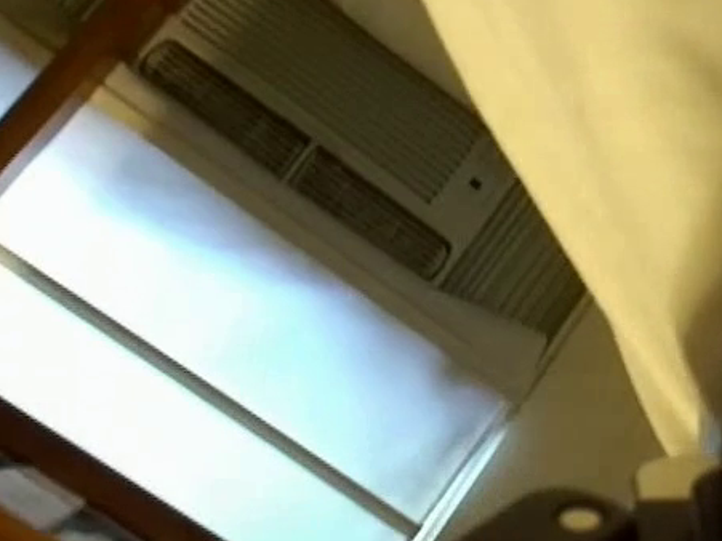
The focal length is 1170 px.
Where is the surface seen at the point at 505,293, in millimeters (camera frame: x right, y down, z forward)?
(188, 30, 1519)

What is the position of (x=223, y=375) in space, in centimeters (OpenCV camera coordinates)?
(-15.9, 12.7, 146.4)

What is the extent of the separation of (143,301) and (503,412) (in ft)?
1.50

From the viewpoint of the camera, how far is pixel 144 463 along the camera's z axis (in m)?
1.45

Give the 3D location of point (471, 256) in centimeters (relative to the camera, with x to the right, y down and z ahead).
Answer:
(14.4, -1.8, 152.0)

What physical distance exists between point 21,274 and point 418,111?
20.10 inches

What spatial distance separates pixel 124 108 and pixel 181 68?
8.7 cm

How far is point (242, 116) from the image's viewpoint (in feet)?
4.98

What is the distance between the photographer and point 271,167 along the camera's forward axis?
151.0 cm

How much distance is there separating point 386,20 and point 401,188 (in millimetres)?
242

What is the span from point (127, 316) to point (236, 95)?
0.997 feet

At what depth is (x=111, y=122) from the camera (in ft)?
4.90

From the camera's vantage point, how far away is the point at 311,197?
150.8cm

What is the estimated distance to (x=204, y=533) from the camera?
1385 millimetres

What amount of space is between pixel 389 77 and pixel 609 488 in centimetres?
60.3

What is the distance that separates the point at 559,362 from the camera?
4.980ft

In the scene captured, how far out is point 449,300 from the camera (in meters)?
1.51

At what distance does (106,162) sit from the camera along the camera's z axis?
148.6 centimetres
